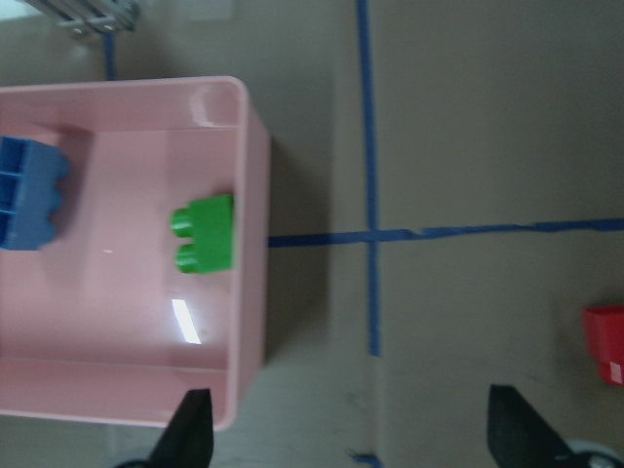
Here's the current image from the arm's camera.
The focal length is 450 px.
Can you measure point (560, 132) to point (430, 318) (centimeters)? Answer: ~18.7 cm
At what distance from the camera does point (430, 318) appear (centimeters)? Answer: ~38.4 cm
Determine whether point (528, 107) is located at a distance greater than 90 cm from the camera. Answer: no
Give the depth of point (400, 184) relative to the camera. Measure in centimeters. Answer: ~39.0 cm
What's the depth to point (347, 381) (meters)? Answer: ~0.395 m
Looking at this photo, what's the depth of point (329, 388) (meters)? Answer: ~0.397 m
